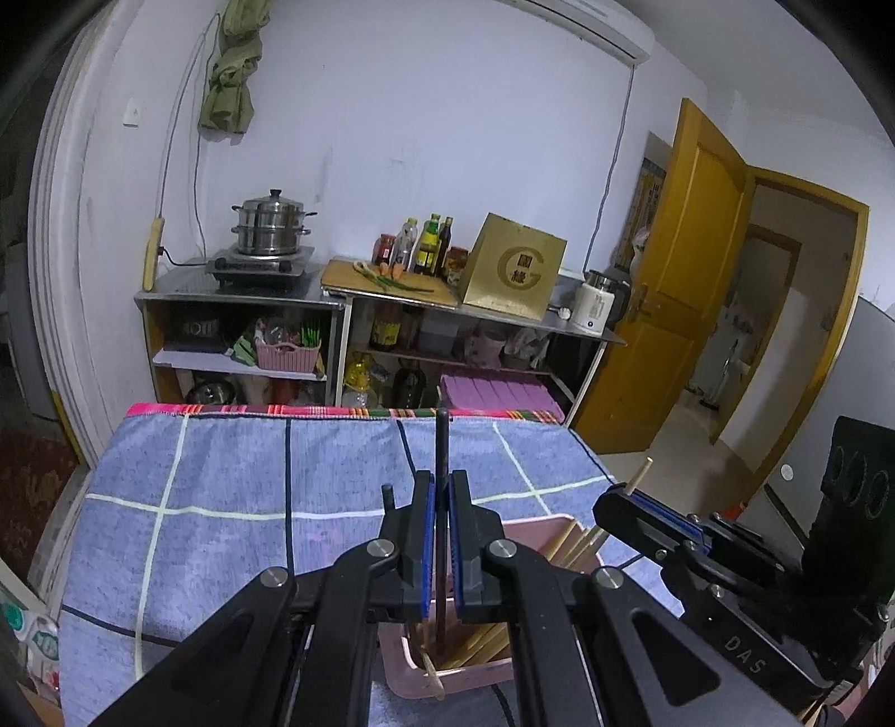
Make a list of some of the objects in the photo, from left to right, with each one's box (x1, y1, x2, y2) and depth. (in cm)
1. stainless steel steamer pot: [232, 189, 317, 257]; 92.2 cm
2. pink plastic basket: [256, 342, 319, 373]; 103.3 cm
3. wooden cutting board: [321, 259, 458, 309]; 104.0 cm
4. pink plastic basket: [379, 514, 601, 699]; 17.8 cm
5. glass bottle: [413, 214, 440, 275]; 134.9 cm
6. glass bottle: [431, 216, 453, 277]; 133.2 cm
7. pink plastic basket: [440, 367, 564, 423]; 144.1 cm
8. gold cardboard box: [458, 213, 567, 320]; 105.4 cm
9. yellow wooden door: [574, 99, 755, 454]; 130.0 cm

